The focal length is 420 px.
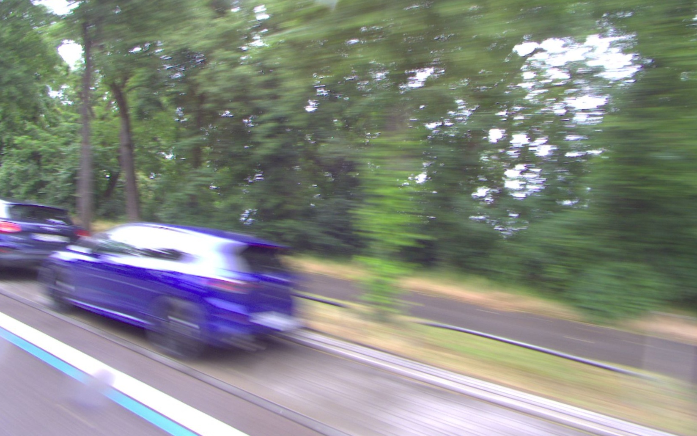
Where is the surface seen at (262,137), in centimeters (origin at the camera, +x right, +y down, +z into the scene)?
(-303, -271, 1491)

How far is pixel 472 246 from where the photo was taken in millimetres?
15663

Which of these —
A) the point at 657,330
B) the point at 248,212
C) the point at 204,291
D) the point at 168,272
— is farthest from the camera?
the point at 248,212

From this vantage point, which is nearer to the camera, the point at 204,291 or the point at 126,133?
the point at 204,291

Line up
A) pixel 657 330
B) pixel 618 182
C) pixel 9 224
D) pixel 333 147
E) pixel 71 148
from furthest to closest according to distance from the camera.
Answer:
pixel 71 148
pixel 333 147
pixel 618 182
pixel 657 330
pixel 9 224

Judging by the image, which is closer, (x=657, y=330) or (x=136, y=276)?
(x=136, y=276)

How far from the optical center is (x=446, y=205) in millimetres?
13035

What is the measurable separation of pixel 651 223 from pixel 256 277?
9.13 metres

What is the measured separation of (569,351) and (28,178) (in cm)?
3207

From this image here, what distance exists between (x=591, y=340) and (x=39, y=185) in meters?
33.5

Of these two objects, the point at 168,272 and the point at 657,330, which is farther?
the point at 657,330

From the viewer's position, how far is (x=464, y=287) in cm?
1195

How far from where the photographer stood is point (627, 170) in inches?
343

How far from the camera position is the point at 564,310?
392 inches

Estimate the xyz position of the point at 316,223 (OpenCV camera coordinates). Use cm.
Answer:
(-135, 24, 1729)

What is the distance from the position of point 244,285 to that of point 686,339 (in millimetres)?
9190

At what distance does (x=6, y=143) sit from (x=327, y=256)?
78.5 ft

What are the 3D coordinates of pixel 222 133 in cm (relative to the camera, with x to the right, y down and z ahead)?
(-552, -354, 1838)

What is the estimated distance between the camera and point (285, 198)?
15412 millimetres

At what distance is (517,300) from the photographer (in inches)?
414

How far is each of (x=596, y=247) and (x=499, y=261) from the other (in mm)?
2765

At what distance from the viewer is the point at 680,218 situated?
31.3 feet

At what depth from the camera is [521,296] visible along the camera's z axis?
10558mm
